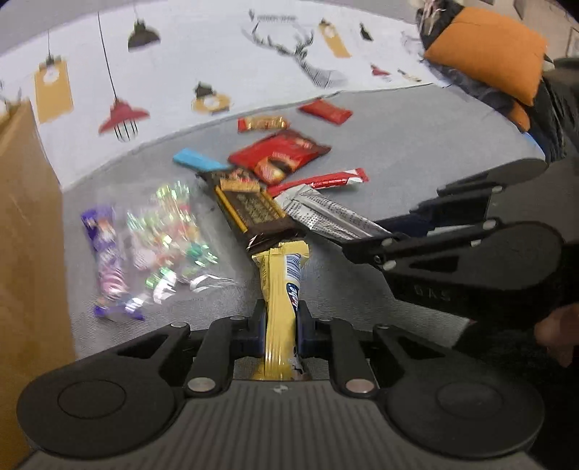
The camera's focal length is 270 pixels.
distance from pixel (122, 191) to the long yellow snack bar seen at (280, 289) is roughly 22cm
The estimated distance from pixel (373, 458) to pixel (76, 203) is 33cm.
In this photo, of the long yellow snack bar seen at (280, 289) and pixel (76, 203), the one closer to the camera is the long yellow snack bar seen at (280, 289).
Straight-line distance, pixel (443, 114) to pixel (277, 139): 43cm.
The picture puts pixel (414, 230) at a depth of 17cm.
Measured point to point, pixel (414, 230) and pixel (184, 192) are 21cm apart.
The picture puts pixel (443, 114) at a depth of 49cm.
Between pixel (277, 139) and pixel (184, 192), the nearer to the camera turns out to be pixel (184, 192).
